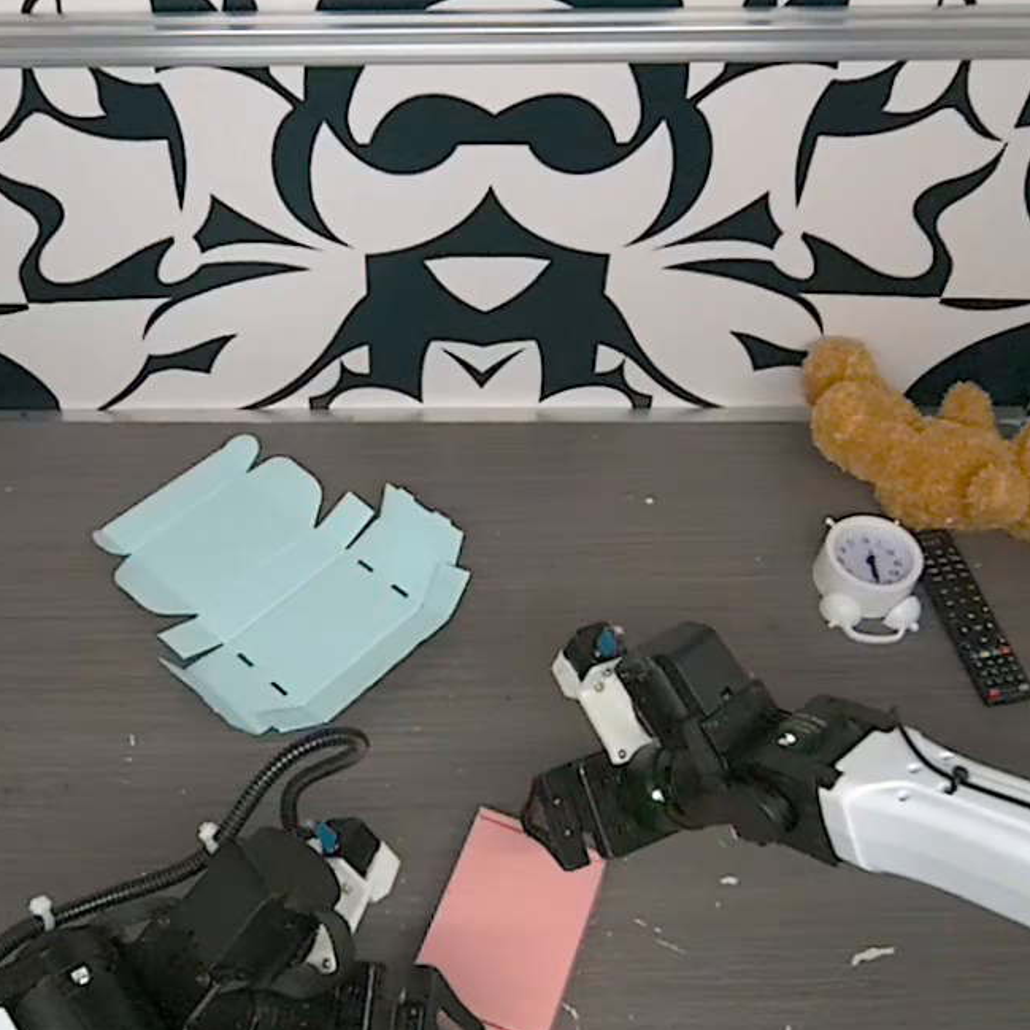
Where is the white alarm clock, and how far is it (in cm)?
(868, 565), 109.0 cm
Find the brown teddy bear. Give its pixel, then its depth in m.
(956, 462), 1.088 m
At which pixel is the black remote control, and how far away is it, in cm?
(999, 675), 103.8 cm
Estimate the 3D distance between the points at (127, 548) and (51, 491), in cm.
11.7
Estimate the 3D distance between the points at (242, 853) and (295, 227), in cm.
69.7
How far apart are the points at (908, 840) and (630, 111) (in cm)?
68.6
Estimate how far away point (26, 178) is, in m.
1.082
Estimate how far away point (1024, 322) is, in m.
1.203
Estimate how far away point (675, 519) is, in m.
1.147
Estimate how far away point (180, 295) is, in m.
1.162
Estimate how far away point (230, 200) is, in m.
1.100
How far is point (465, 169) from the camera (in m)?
1.066
